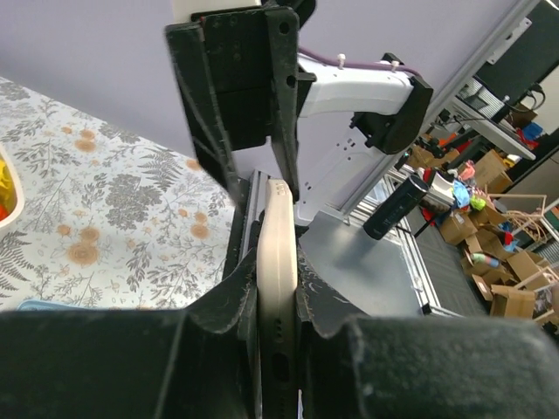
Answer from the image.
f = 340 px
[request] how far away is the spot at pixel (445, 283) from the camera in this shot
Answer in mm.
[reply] 2656 millimetres
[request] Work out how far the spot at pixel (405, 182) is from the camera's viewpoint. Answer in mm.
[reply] 910 millimetres
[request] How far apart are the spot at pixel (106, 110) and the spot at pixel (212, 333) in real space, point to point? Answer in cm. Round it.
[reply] 94 centimetres
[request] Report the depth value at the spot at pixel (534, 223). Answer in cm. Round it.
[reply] 362 centimetres
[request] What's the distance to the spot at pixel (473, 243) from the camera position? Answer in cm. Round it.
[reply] 313 centimetres
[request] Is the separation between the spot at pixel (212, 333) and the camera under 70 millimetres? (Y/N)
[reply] Y
